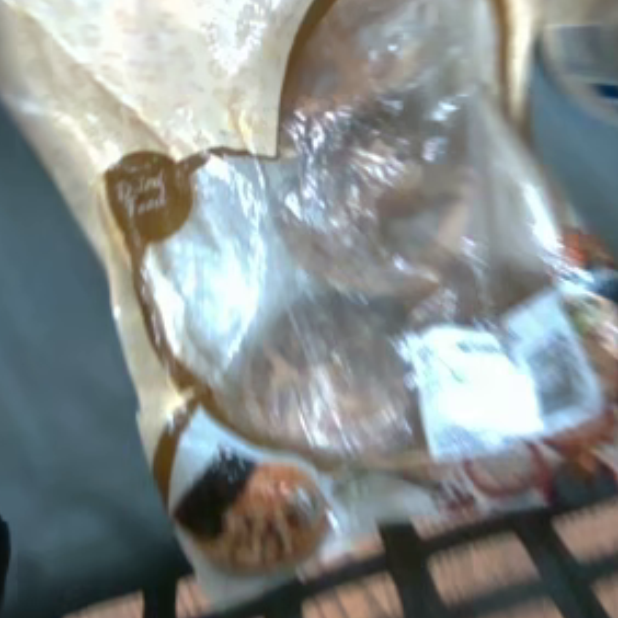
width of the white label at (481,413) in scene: 3 cm
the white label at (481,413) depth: 19 cm
